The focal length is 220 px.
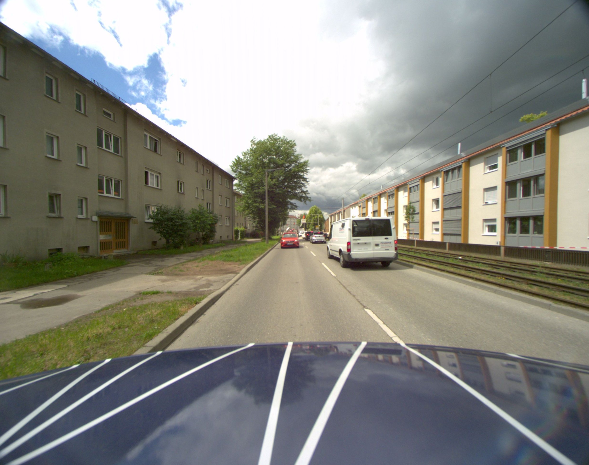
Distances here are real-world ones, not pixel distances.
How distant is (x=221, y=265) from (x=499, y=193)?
855 inches

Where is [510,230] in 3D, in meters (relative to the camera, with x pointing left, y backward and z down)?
(-16.23, -16.73, -0.13)

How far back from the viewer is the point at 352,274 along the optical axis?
8.31 metres

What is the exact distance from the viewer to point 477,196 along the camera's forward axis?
19882mm

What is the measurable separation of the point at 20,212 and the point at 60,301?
6496 mm

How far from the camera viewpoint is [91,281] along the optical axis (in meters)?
7.21

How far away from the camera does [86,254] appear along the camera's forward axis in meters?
11.1

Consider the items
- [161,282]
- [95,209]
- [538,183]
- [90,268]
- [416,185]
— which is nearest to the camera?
[161,282]

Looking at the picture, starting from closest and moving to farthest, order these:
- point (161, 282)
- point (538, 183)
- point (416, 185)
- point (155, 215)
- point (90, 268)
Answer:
point (161, 282) < point (90, 268) < point (155, 215) < point (538, 183) < point (416, 185)

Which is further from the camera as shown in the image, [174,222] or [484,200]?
[484,200]

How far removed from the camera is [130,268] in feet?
31.5

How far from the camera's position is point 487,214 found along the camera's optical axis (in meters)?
18.8

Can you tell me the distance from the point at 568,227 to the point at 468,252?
581 cm

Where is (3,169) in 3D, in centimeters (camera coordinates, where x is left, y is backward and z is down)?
(1093, -799, -236)

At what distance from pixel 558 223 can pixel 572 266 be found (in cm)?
768

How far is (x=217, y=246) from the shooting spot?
64.3 ft

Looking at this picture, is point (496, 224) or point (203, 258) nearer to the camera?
point (203, 258)

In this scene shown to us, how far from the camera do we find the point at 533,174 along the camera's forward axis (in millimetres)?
14915

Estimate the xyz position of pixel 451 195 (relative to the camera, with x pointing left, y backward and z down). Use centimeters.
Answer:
(-1586, -2245, -380)

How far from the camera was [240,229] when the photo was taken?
3763cm

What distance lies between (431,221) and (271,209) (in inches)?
808

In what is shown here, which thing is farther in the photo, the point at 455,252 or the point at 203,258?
the point at 455,252

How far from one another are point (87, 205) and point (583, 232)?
27229 millimetres
